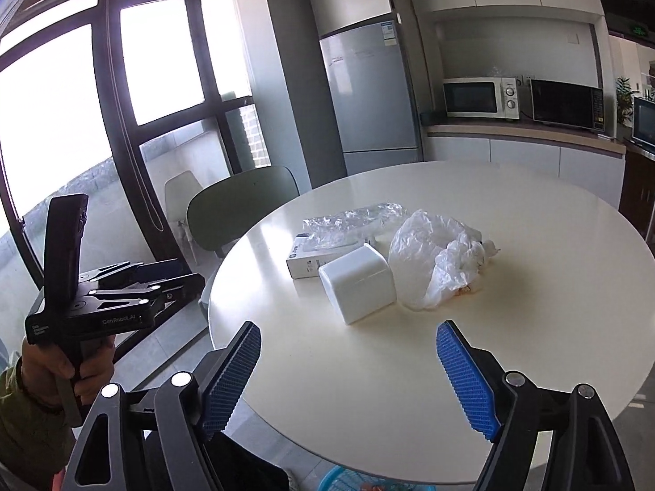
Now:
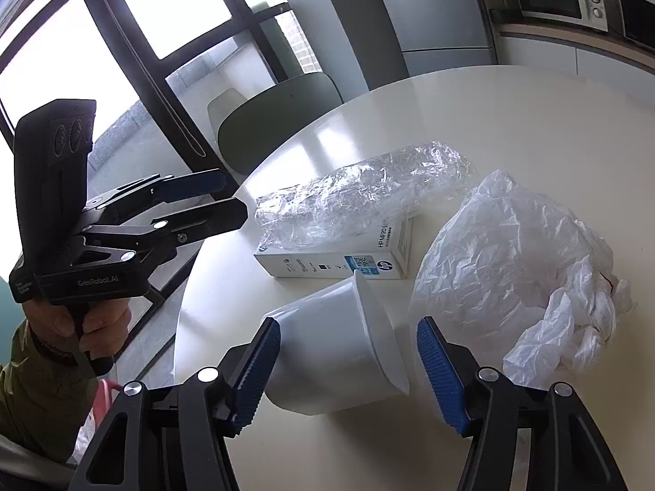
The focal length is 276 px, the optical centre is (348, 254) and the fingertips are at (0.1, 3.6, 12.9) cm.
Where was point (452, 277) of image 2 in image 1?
[406, 243]
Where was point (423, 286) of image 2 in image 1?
[390, 253]
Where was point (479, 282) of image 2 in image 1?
[417, 241]
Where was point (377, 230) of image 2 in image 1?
[363, 240]
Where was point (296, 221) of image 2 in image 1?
[321, 235]
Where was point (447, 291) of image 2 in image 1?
[405, 249]
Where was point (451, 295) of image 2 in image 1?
[406, 250]
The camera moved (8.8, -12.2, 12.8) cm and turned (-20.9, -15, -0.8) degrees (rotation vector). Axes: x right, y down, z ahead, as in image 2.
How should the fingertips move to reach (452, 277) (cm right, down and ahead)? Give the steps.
Same point in image 1: (406, 243)
Lens distortion: small
Corrected for the turn = (406, 243) rotated by (20.9, 15, 0.8) degrees = (499, 130)
Parallax in y = 130 - 277 = -147 px
Pixels from centre = 130 - 254 = -124 px
Depth = (focal length × move down - pixels from centre × move ahead) / parallax = (276 × (-12.2) - (-124) × 12.8) / (-147) = (-3367.2 - (-1587.2)) / (-147) = -1780 / (-147) = 12.1 cm
Right of the camera ≈ 4.8 cm
Down from the camera ≈ 1.1 cm
Offset = (right, down, depth) - fingertips = (4.8, 1.1, 12.1) - (0.1, 3.6, 12.9) = (4.7, -2.5, -0.8) cm
If I closed now, would that point be between the fingertips? no
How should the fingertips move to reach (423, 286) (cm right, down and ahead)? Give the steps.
Same point in image 1: (390, 253)
Lens distortion: small
Corrected for the turn = (390, 253) rotated by (20.9, 15, 0.8) degrees = (477, 143)
Parallax in y = 143 - 286 = -143 px
Pixels from centre = 143 - 254 = -111 px
Depth = (focal length × move down - pixels from centre × move ahead) / parallax = (276 × (-12.2) - (-111) × 12.8) / (-143) = (-3367.2 - (-1420.8)) / (-143) = -1946.4 / (-143) = 13.6 cm
Right of the camera ≈ 3.8 cm
Down from the camera ≈ 1.7 cm
Offset = (right, down, depth) - fingertips = (3.8, 1.7, 13.6) - (0.1, 3.6, 12.9) = (3.7, -1.9, 0.7) cm
If I closed now, would that point be between the fingertips? maybe
